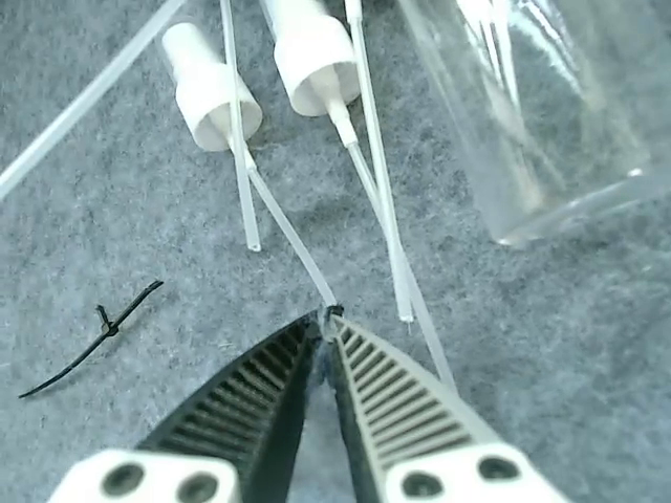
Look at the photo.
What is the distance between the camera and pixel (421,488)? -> 0.072 m
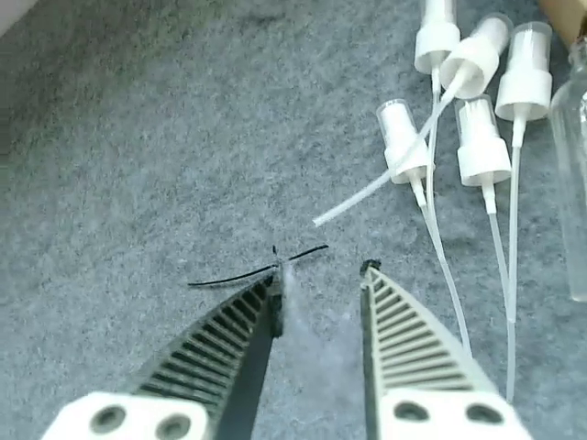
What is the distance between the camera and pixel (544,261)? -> 0.203 m
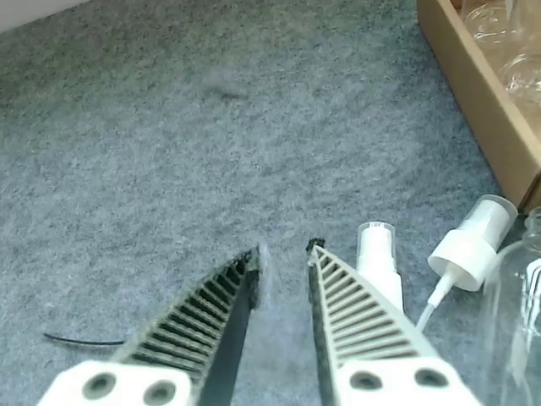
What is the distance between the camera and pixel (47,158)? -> 0.302 m
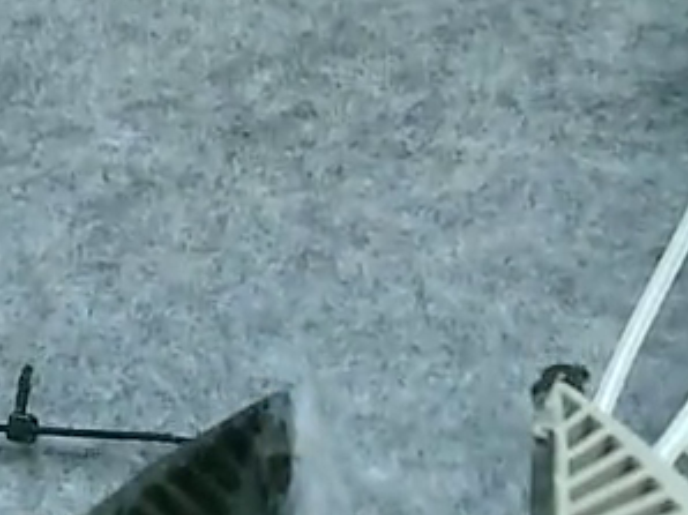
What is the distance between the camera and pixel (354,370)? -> 0.182 m
